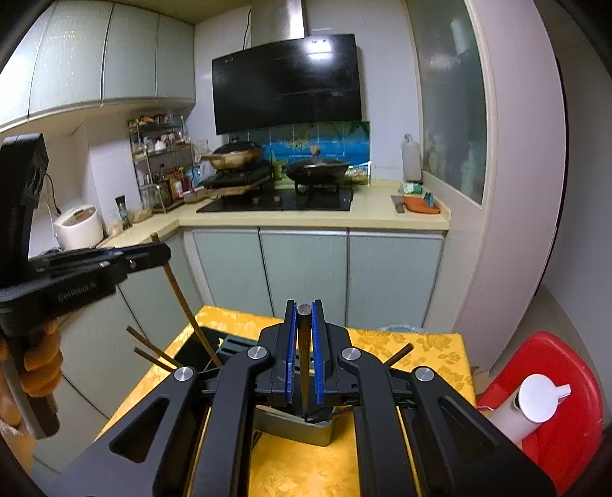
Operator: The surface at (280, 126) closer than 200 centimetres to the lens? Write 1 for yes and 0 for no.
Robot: 1
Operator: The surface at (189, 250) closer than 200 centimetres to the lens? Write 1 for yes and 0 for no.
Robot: 1
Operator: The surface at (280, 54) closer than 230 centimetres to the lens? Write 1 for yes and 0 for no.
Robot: 1
